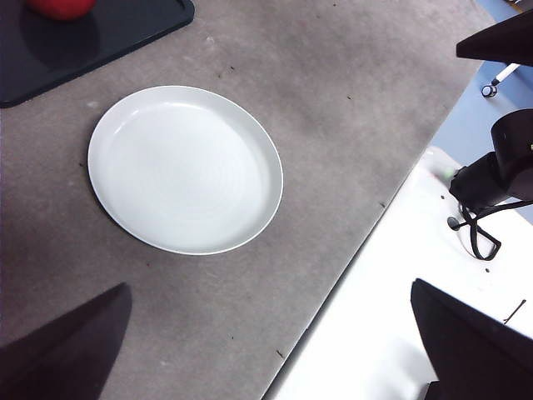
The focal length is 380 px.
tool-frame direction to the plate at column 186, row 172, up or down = down
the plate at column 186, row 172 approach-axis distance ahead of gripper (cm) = 26
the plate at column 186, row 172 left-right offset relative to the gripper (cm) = left 9
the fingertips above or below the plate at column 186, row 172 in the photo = below
